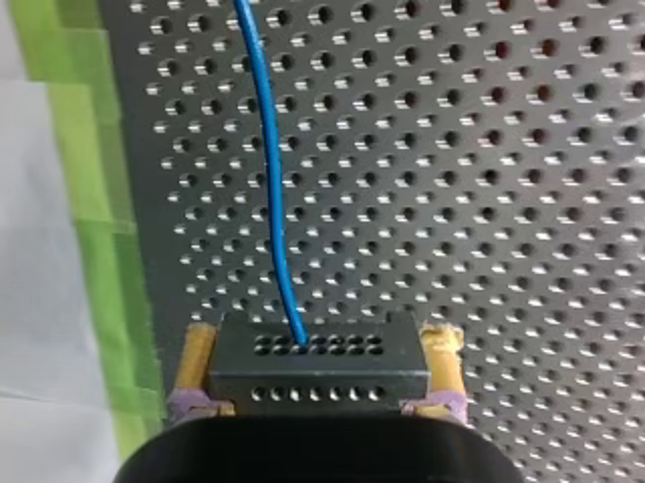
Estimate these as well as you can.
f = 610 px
**Is the black connector @ <317, 371> further back in the scene than pixel <222, 190>?**
nope

**Can you tell how far pixel <317, 230> is from the camera in cm? Round it.**
34 cm

**Is pixel <418, 119> at less than 37 cm from the camera?**
yep

**In three-dimensional space, how far apart are pixel <416, 335> and the black connector @ <317, 371> in cm? Round it.**
2 cm

